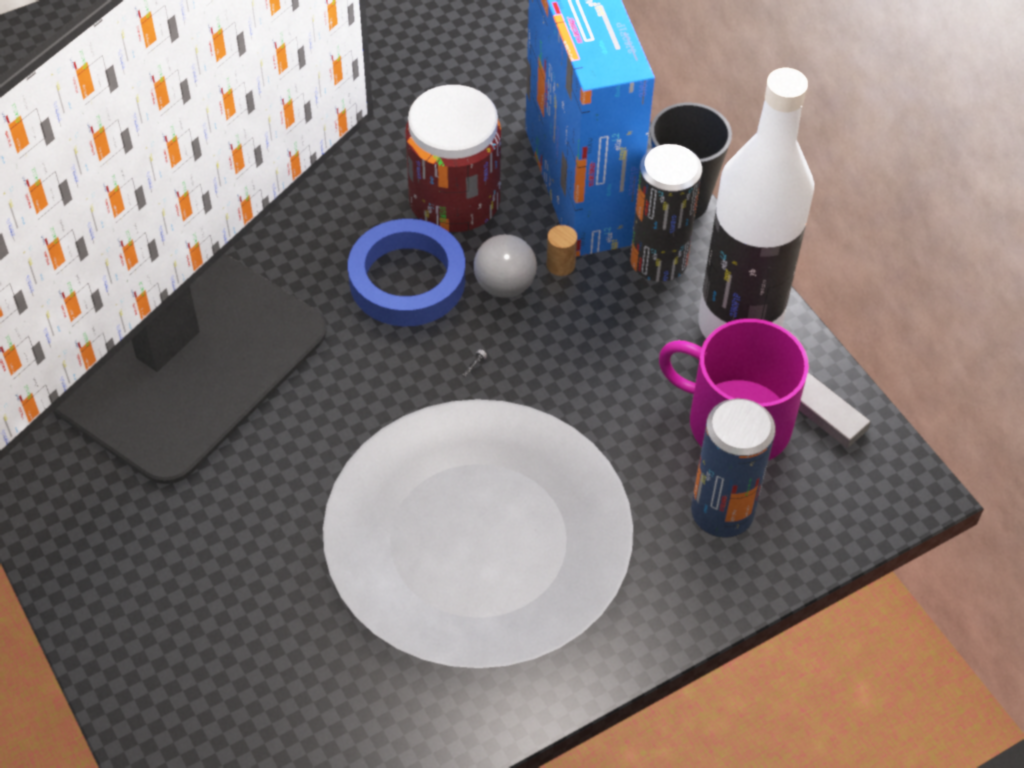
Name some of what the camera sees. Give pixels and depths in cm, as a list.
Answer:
- box (588, 115): 147.1 cm
- ball (505, 266): 155.1 cm

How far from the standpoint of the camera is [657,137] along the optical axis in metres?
1.61

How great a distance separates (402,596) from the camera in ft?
4.62

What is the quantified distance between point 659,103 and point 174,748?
4.289ft

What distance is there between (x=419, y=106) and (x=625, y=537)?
438mm

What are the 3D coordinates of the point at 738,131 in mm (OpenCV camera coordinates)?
(286, -319, 2208)

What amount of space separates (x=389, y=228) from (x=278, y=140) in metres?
0.17

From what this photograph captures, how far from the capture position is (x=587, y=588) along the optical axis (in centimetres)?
140.7

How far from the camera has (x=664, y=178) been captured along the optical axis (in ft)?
4.93

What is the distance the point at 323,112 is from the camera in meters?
1.52

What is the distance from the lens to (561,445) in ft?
4.86

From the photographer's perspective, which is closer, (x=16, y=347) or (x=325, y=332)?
(x=16, y=347)

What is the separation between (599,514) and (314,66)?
0.45 meters

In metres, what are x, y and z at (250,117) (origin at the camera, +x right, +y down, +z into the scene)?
(-0.213, -0.217, 1.427)

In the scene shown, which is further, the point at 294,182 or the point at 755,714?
the point at 755,714

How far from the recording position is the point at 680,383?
59.48 inches

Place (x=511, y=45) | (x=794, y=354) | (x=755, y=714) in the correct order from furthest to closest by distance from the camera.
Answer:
(x=755, y=714)
(x=511, y=45)
(x=794, y=354)

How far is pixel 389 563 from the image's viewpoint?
1.43 metres
